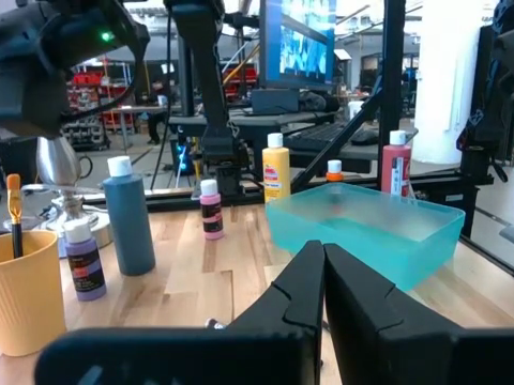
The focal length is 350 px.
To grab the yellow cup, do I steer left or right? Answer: Left
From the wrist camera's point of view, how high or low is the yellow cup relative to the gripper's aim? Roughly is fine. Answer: Down 0.14 m
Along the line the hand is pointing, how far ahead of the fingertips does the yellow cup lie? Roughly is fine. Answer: 0.17 m
